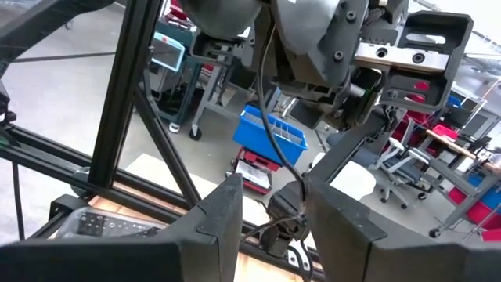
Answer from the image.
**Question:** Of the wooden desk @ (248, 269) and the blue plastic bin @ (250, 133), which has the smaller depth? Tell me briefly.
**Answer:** Going with the wooden desk.

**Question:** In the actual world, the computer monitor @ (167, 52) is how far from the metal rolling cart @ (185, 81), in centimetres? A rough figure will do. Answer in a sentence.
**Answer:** It comes to 39 centimetres.

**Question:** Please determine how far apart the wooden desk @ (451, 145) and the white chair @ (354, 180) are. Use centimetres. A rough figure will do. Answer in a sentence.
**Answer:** It comes to 238 centimetres.

